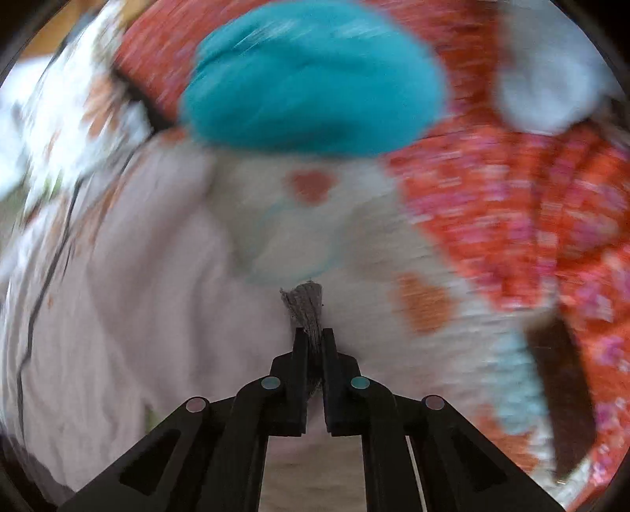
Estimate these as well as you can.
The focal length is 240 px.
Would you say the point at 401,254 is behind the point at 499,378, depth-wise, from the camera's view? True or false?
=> True
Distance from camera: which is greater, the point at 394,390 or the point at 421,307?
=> The farther one is the point at 421,307.
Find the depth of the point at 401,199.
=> Estimated at 256 millimetres.
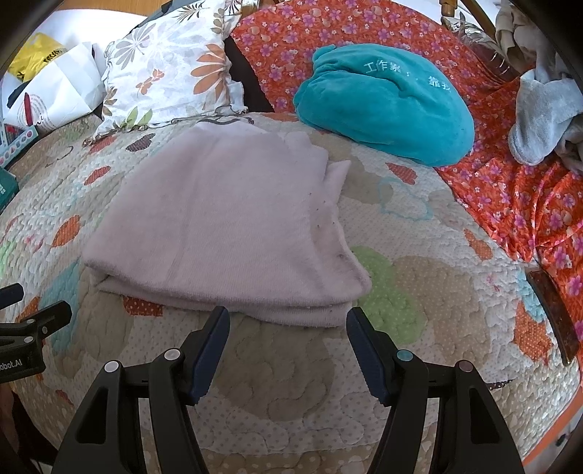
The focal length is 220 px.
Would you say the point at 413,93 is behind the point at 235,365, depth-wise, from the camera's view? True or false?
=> True
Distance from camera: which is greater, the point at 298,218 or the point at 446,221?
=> The farther one is the point at 446,221.
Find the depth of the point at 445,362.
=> Estimated at 123 millimetres.
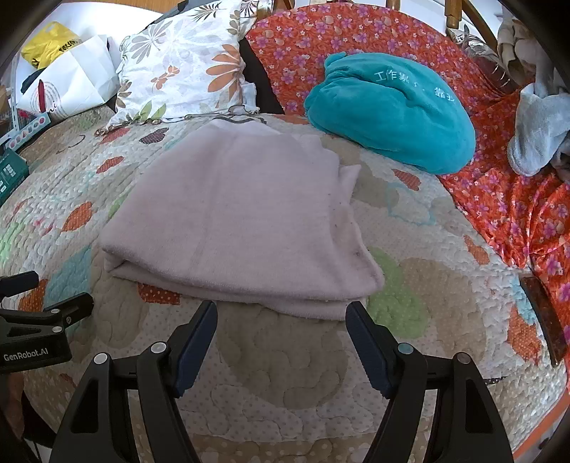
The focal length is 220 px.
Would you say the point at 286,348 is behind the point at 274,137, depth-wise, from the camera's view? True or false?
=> False
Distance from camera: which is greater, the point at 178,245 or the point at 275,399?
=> The farther one is the point at 178,245.
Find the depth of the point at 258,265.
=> Estimated at 138 millimetres.
